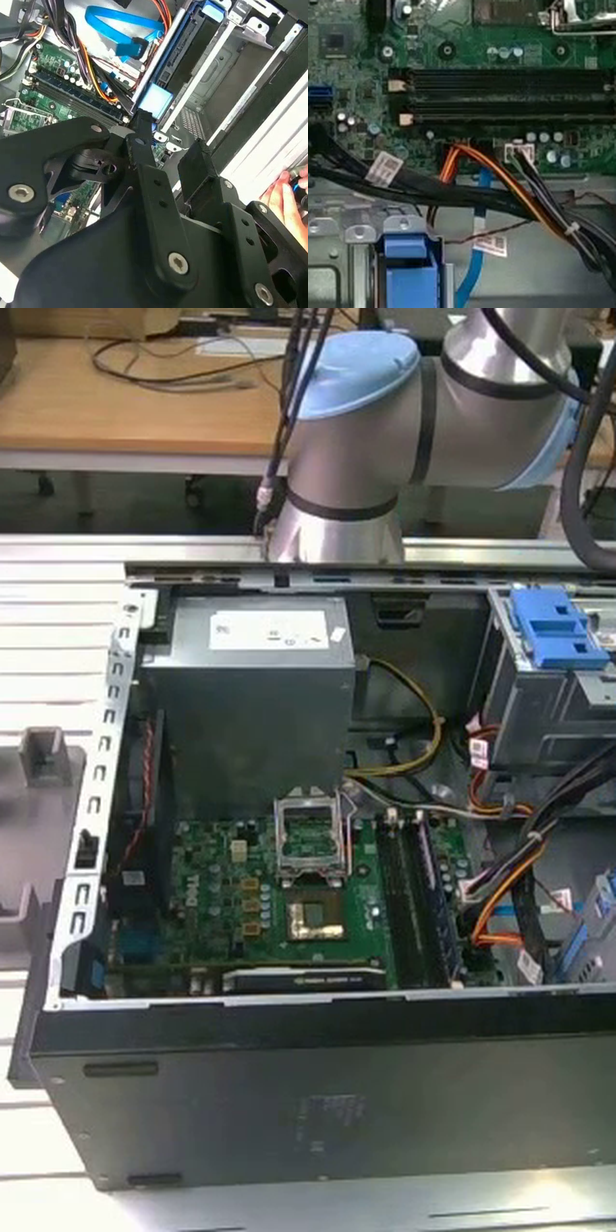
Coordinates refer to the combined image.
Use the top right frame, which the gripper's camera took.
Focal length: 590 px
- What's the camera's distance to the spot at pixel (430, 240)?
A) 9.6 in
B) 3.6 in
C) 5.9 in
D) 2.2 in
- A)
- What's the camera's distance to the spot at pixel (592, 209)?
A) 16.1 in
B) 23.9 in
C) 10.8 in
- A)
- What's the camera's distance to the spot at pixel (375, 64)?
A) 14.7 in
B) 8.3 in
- A)
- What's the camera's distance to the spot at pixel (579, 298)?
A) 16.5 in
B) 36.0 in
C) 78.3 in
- A)
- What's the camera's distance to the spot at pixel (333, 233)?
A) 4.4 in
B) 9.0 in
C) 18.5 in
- B)
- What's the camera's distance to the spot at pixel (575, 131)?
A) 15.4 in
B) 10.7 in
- A)
